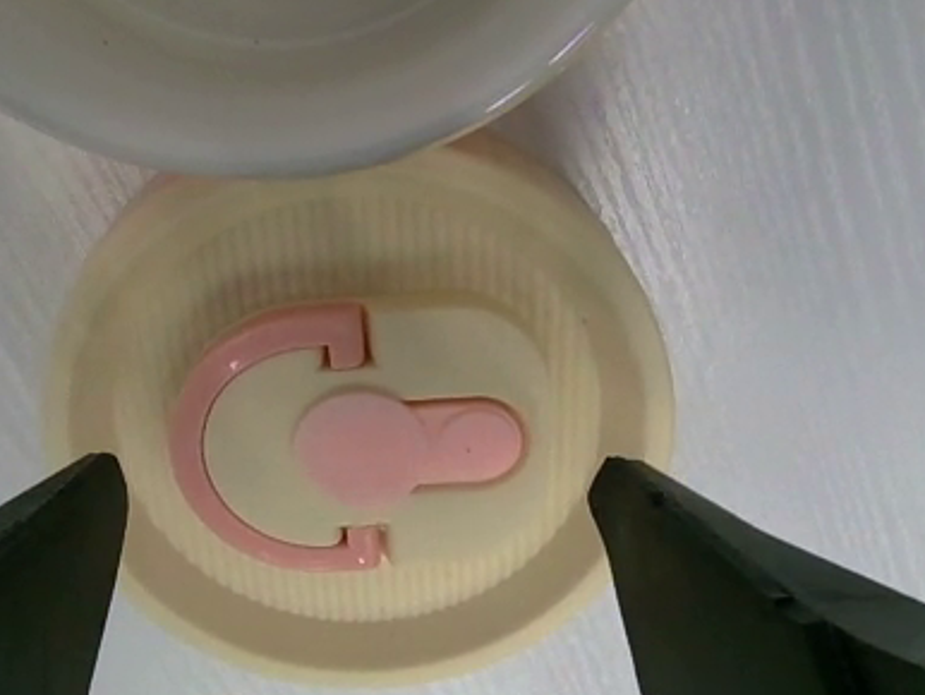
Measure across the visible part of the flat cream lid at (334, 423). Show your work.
Actual size ≈ 11.3 cm
Endpoints: (54, 460), (669, 379)
Size in the image = √((669 - 54)² + (460 - 379)²) = 620 px
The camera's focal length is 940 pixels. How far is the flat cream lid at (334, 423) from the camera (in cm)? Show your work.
Depth = focal length · actual size / size in the image = 940 · 11.3 / 620 = 17.1 cm
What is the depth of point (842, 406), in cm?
18.9
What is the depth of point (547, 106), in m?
0.163
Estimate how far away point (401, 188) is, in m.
0.153
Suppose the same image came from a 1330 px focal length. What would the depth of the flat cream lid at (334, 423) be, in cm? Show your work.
Depth = focal length · actual size / size in the image = 1330 · 11.3 / 620 = 24.2 cm
